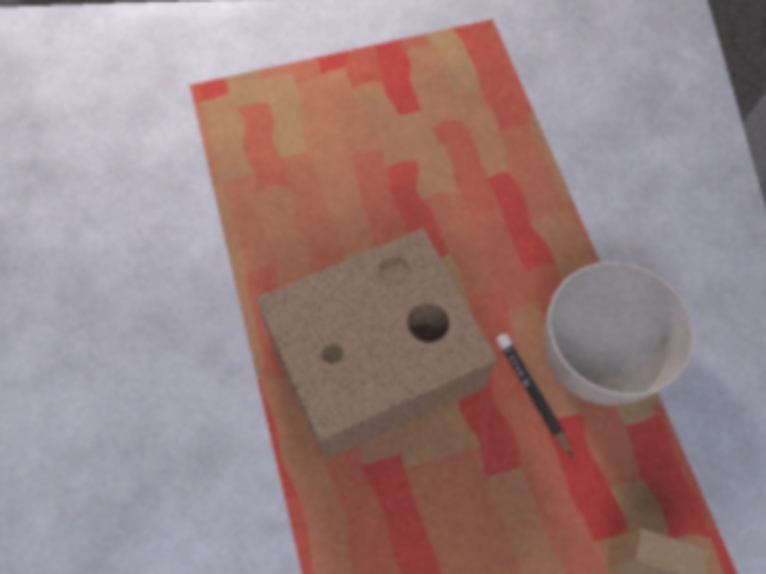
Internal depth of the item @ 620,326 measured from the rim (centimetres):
4 centimeters
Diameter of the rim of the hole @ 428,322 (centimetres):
3 centimeters
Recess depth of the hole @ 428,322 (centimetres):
4 centimeters
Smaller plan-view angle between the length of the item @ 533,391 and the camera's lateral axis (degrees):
64 degrees
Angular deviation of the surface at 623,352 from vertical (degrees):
90 degrees
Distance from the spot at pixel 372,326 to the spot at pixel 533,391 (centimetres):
14 centimeters
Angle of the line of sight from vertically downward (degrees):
25 degrees
